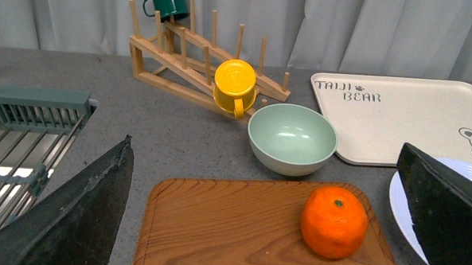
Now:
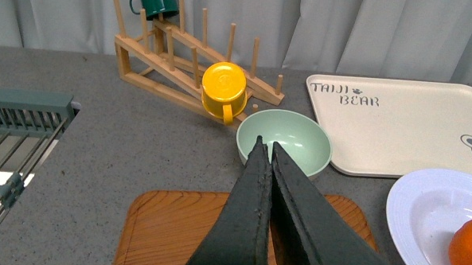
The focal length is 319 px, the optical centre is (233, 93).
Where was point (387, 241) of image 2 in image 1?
[390, 223]
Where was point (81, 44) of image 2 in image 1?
[95, 46]
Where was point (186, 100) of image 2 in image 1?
[198, 97]
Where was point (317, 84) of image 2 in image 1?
[321, 82]
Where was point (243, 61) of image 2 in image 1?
[251, 61]
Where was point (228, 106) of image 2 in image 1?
[240, 100]
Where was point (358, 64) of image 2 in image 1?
[360, 63]
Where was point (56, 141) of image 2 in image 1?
[74, 136]
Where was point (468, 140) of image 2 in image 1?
[466, 132]
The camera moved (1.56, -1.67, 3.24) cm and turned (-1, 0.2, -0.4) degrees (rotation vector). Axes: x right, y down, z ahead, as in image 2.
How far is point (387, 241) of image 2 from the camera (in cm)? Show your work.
Same point in image 1: (390, 223)
Lens distortion: small
With the camera's turn undone = (390, 223) rotated by (1, -0.2, 0.4) degrees = (387, 217)
Disparity in y = 217 − 241 = -24 px
Pixels from centre = 217 − 93 = 124 px
Depth = (focal length × move down − pixels from centre × move ahead) / disparity = (319 × (-1.67) − 124 × 3.24) / (-24) = (-532.73 − 401.76) / (-24) = -934.49 / (-24) = 38.9 cm
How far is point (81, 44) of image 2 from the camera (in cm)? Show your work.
Same point in image 1: (95, 46)
Lens distortion: small
With the camera's turn undone = (95, 46) rotated by (1, -0.2, 0.4) degrees = (94, 39)
Disparity in x = 94 − 81 = 13 px
Pixels from centre = 94 − 233 = -139 px
Depth = (focal length × move right − pixels from centre × move ahead) / disparity = (319 × 1.56 − (-139) × 3.24) / 13 = (497.64 − (-450.36)) / 13 = 948 / 13 = 72.9 cm
